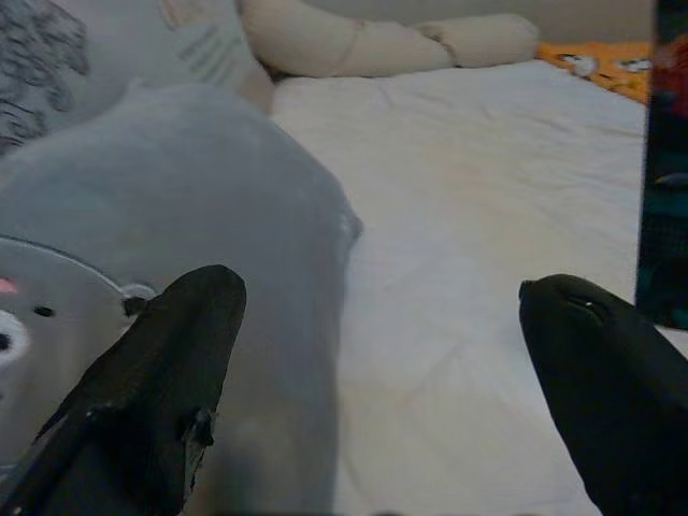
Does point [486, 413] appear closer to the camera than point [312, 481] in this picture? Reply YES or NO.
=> NO
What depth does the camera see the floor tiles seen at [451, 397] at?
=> not in this picture
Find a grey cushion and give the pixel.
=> [161, 216]
